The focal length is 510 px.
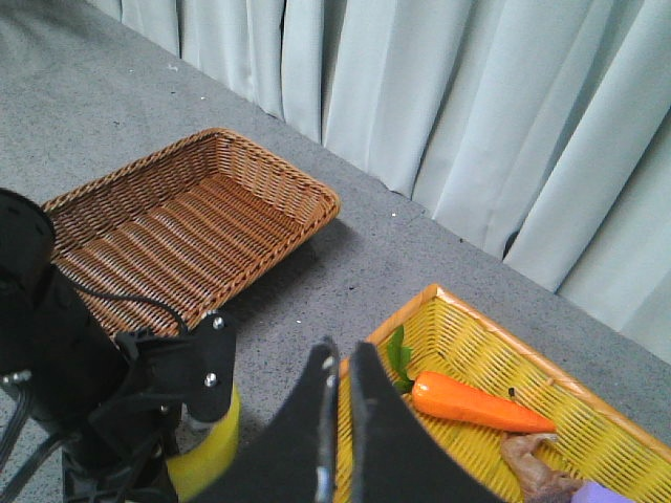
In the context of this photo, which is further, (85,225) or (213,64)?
(213,64)

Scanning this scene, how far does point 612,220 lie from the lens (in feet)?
1.943

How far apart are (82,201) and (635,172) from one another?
2.021 feet

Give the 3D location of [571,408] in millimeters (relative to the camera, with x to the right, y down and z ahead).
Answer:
(221, 159, 492)

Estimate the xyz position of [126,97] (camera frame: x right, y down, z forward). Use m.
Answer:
(-0.355, -0.237, 0.860)

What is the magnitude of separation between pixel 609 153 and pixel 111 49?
2.843 feet

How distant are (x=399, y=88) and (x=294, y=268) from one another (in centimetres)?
27.0

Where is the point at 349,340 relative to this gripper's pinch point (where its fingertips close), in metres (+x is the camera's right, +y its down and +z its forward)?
(0.011, 0.080, 0.461)

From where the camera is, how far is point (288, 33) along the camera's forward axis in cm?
74.0

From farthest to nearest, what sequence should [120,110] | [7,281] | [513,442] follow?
[120,110] → [513,442] → [7,281]

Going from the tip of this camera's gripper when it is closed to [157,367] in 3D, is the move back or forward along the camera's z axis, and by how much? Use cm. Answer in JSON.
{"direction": "forward", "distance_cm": 18.1}

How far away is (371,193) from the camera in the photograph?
76.7 centimetres

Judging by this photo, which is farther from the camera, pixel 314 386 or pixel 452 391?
pixel 452 391

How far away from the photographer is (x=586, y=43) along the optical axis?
495 millimetres

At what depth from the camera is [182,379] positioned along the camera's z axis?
294 millimetres

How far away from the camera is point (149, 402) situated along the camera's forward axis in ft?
0.937

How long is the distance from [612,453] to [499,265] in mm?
273

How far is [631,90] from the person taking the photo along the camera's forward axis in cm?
48.2

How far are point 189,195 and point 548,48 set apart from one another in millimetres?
465

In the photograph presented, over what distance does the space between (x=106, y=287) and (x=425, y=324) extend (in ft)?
1.153

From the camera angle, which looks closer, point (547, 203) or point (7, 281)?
point (7, 281)

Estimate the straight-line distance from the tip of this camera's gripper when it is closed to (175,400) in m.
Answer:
0.202

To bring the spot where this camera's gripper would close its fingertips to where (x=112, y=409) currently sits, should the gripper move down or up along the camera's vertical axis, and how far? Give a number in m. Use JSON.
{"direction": "down", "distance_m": 0.060}

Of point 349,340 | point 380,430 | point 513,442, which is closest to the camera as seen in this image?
point 380,430

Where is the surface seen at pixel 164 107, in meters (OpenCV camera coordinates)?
(-0.290, -0.221, 0.854)

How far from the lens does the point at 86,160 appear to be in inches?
28.89

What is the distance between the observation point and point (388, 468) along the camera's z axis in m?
0.068
